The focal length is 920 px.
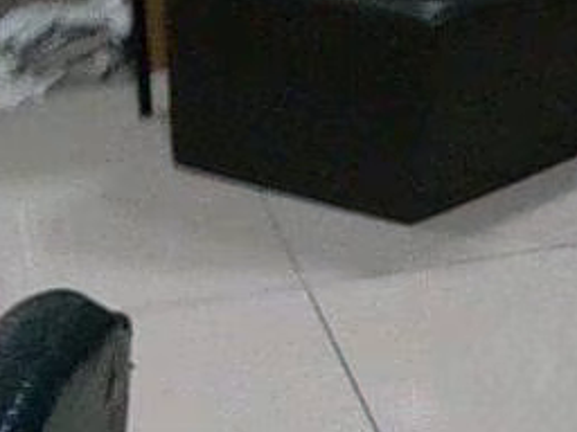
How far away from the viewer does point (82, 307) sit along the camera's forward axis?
9.1 centimetres

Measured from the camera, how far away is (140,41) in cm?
141.4

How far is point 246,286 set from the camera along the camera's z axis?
1.096 meters

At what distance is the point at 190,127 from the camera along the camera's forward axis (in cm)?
127.4

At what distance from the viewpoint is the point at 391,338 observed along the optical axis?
1.023 m

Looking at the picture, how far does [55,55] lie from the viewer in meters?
1.507

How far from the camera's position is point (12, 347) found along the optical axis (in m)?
0.081

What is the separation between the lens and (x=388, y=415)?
0.929 metres

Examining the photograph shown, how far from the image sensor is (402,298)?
1080 millimetres
